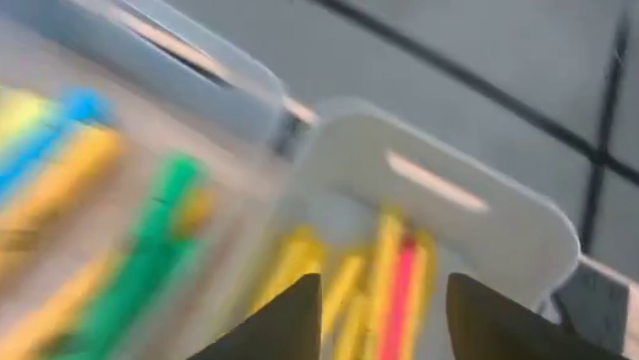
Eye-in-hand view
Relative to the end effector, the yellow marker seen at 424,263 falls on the right.
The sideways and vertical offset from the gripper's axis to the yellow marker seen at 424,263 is 3.3 centimeters to the right and 4.8 centimeters down.
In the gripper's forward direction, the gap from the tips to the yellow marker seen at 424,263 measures 11.3 centimeters.
